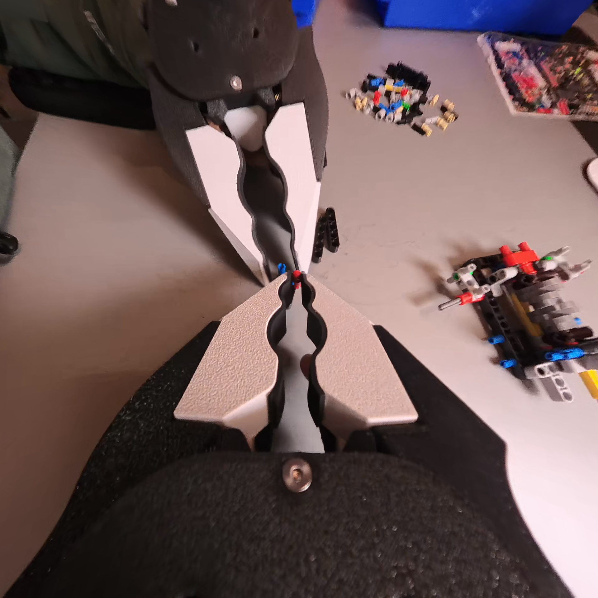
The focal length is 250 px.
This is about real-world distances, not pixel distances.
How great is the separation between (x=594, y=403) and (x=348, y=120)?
30.9 centimetres

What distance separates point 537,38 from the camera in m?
0.354

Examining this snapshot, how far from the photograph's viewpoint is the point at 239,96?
13.5cm

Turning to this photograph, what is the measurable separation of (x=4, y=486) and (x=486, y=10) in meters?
0.654

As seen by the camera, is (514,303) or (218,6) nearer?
(218,6)

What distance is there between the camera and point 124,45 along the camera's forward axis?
0.627ft

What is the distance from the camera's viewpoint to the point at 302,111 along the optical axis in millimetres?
140

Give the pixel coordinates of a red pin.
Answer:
(296, 275)

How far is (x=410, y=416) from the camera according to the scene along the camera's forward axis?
0.210 feet

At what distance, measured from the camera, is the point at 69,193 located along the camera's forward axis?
8.15 inches

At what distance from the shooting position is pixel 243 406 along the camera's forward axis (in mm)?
66

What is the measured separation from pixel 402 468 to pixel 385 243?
0.181 metres

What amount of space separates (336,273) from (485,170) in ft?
0.635

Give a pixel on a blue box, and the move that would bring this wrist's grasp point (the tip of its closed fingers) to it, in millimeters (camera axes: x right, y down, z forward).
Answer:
(469,13), offset (225, -363, 179)

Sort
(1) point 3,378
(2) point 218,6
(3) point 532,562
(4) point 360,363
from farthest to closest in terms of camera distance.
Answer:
(1) point 3,378 > (2) point 218,6 > (4) point 360,363 > (3) point 532,562

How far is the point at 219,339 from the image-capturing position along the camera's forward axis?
3.44 inches

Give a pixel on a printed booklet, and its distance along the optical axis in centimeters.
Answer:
(549, 74), 31.9 centimeters

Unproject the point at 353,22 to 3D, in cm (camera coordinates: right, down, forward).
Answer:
(7.5, -37.9, 34.4)

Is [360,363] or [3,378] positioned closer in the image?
[360,363]

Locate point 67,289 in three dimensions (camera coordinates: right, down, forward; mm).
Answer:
(-161, -7, 175)
